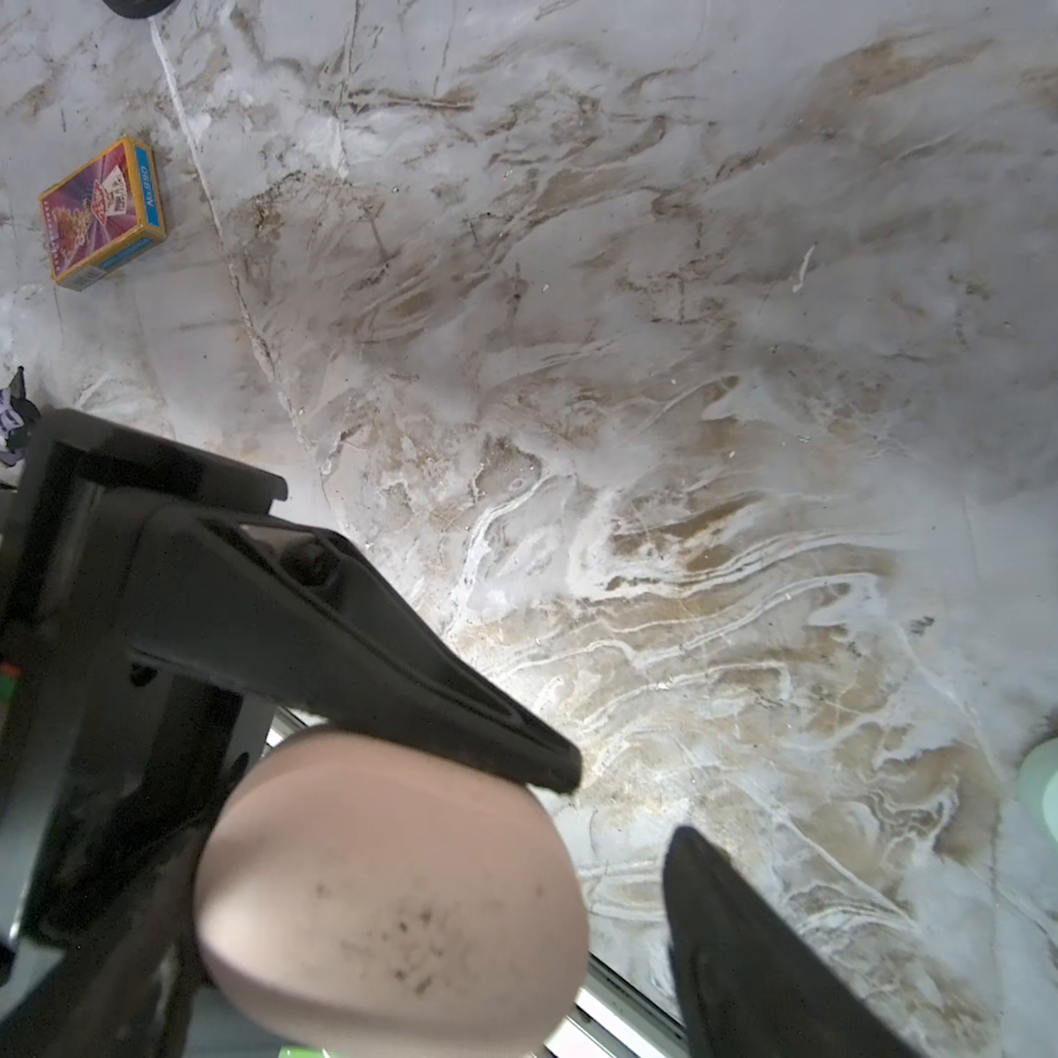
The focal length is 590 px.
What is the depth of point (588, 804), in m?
0.291
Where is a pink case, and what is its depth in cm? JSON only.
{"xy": [386, 871], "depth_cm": 8.8}
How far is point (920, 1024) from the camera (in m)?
0.240
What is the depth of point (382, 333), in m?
0.330
